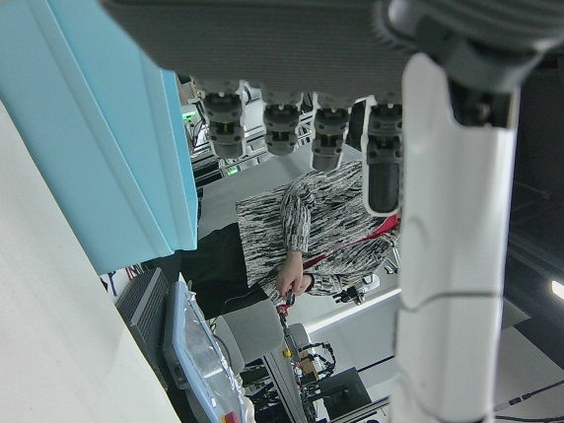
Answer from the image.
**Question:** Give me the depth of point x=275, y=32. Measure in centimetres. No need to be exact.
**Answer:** Maybe 8 cm.

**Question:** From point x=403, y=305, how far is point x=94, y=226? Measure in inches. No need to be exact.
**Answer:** Around 19 in.

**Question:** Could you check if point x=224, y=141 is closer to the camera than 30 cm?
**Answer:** yep

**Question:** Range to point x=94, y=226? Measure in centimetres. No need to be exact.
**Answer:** It's about 52 cm away.

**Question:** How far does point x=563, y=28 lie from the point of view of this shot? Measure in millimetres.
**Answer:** About 60 mm from the camera.

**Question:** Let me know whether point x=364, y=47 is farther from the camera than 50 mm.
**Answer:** yep

